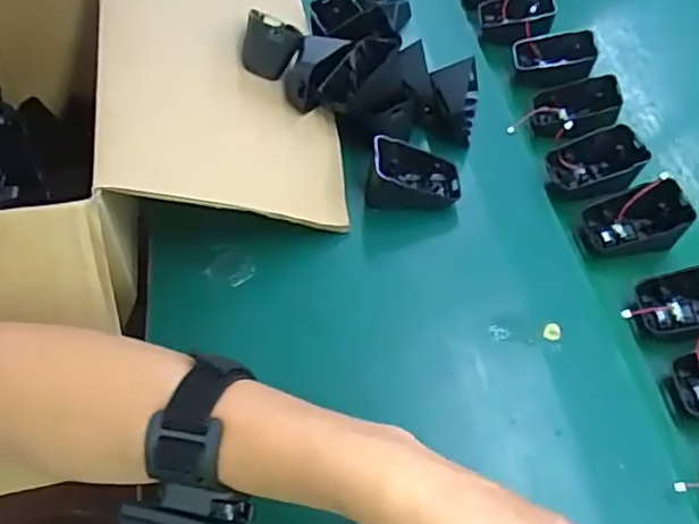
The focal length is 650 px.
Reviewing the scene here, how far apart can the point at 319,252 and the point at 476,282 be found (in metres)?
0.113

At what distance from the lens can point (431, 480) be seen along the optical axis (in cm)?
26.4

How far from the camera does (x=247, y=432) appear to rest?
0.288m

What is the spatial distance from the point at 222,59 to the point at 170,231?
0.491 feet

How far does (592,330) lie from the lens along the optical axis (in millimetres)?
431

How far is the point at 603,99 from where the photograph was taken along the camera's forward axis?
1.750 ft

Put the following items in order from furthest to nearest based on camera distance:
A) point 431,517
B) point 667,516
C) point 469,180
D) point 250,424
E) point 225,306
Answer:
1. point 469,180
2. point 225,306
3. point 667,516
4. point 250,424
5. point 431,517

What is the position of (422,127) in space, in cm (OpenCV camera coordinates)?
(6.0, -11.0, 53.4)

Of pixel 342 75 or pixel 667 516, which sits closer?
pixel 667 516

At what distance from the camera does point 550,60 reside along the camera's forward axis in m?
0.584

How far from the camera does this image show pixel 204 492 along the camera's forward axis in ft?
1.001

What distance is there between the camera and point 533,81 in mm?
574

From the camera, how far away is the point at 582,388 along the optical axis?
39.9cm

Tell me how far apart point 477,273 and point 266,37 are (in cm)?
23.5

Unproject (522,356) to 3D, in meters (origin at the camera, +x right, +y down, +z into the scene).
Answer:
(0.110, 0.060, 0.413)

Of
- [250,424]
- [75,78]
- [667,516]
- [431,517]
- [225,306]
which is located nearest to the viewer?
[431,517]

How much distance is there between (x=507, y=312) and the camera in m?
0.433

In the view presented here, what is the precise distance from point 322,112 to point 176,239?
153 millimetres

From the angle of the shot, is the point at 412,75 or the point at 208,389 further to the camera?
the point at 412,75

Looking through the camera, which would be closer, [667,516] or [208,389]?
[208,389]

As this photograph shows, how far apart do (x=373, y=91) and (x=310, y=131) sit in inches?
2.30

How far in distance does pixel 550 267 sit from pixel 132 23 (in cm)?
37.2

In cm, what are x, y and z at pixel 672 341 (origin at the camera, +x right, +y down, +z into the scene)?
(21.3, 5.3, 42.9)
